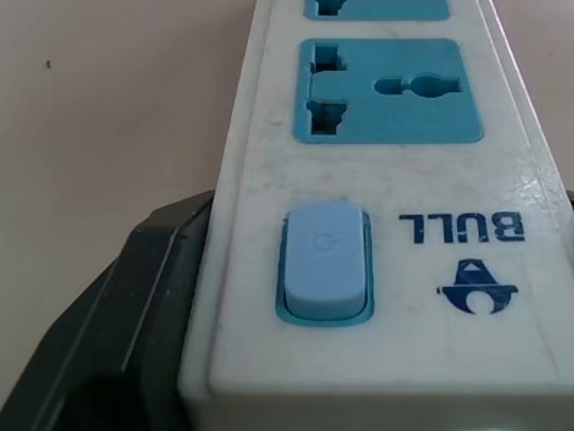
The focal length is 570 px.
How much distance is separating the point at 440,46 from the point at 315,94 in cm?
2.9

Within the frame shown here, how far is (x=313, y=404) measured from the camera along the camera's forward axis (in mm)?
70

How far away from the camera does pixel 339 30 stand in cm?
12.0

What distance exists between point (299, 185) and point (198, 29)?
105 millimetres

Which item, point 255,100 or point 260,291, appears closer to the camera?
point 260,291

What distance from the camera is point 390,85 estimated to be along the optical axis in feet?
0.36

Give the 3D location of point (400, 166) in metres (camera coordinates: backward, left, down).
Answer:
(-0.091, -0.018, -0.008)

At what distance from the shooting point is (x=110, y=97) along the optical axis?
0.504 feet

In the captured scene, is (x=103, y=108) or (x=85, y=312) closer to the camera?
(x=85, y=312)

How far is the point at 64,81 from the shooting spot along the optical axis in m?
0.16

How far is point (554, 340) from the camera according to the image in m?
0.07

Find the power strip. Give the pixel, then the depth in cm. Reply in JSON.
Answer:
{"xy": [380, 182], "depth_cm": 8.9}

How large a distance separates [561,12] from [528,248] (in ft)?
0.45

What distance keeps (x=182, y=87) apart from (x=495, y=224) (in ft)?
0.33

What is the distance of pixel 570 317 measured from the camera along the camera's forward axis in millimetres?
71

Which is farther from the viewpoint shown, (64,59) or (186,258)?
(64,59)

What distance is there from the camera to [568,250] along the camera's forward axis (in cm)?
7.7

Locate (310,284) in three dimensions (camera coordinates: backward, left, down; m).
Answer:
(-0.074, -0.003, 0.009)
